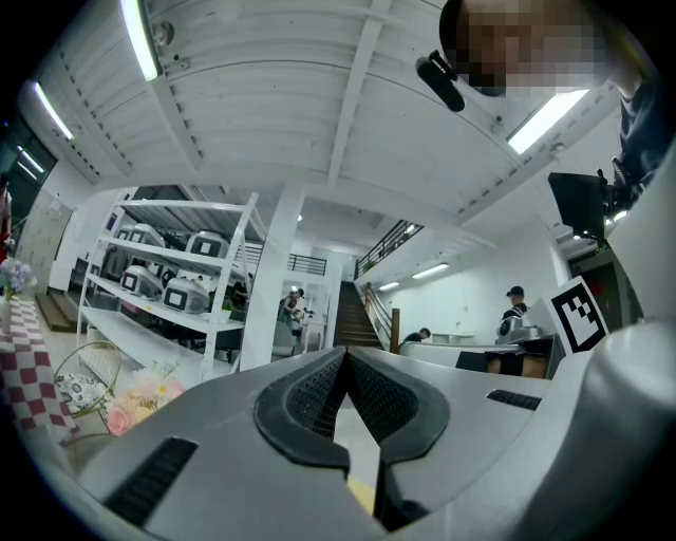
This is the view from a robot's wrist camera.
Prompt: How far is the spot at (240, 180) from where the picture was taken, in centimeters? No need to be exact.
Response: 169 cm

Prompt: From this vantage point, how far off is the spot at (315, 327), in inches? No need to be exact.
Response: 138 in

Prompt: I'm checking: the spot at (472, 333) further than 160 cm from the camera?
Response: yep

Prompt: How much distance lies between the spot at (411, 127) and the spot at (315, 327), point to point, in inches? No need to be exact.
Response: 148 in

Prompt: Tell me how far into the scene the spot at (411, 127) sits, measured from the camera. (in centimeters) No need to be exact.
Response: 113 cm

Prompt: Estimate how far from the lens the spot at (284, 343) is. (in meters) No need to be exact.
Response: 1.63 m

